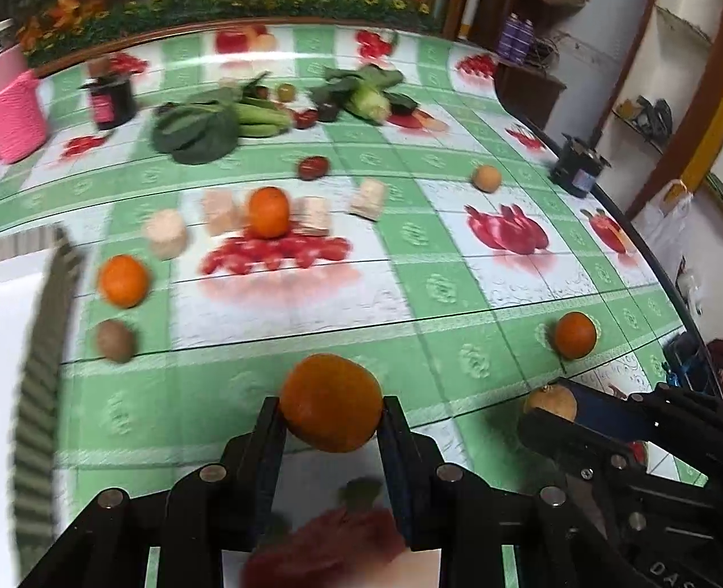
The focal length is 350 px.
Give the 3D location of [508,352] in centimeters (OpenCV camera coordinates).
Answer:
(9.2, 3.5, 20.3)

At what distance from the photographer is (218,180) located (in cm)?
25.1

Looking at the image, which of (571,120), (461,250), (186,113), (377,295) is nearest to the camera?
(377,295)

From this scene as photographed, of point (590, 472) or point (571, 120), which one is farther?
point (571, 120)

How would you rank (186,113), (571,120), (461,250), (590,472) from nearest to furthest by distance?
(590,472), (461,250), (186,113), (571,120)

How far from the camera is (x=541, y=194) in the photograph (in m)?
0.344

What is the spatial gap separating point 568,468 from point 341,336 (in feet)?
0.428

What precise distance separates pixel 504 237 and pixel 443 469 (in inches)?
9.38

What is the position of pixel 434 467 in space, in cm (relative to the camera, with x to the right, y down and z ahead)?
(1.9, 4.3, 8.0)

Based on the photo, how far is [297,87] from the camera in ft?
1.318

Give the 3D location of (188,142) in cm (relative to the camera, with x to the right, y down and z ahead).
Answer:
(-15.0, -13.8, 26.4)

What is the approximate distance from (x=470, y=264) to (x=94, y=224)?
281mm

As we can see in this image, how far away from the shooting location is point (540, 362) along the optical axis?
7.98 inches

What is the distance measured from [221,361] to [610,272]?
35.2 cm

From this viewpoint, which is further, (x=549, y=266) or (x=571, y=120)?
(x=571, y=120)

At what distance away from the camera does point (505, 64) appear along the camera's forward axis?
1107mm

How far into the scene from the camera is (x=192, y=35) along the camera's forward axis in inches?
13.99

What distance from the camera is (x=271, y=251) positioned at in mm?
213

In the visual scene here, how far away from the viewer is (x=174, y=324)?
0.171 metres

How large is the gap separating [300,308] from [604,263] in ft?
0.999

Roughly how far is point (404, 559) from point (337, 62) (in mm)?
567

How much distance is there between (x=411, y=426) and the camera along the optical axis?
16.3 centimetres

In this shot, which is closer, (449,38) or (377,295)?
(377,295)
